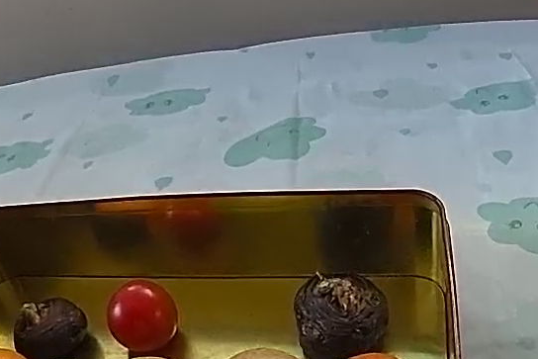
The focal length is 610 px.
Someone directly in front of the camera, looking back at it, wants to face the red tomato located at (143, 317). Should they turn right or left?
right
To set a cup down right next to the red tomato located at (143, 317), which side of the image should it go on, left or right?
left
